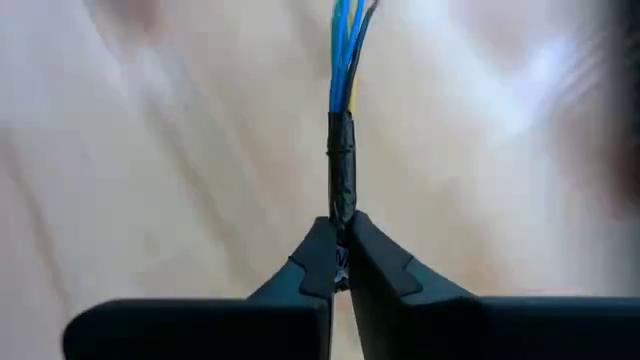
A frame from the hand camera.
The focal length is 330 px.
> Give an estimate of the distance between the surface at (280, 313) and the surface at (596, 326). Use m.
approx. 0.035 meters
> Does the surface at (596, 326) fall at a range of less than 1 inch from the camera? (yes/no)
no
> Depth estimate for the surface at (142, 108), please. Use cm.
approx. 21.4 centimeters
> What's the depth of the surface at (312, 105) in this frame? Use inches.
approx. 8.7 inches
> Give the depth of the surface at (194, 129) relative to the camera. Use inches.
approx. 8.4 inches
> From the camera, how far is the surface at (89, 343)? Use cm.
approx. 3.5 centimeters
